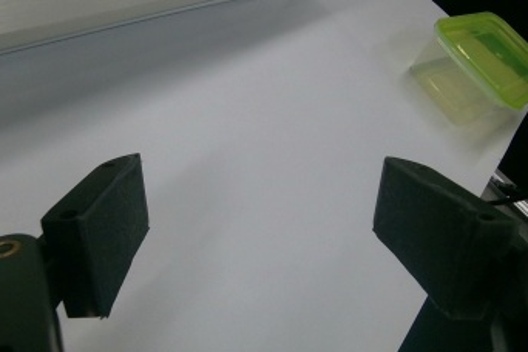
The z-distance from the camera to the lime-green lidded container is 317 millimetres.
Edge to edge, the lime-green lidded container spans 102 millimetres.
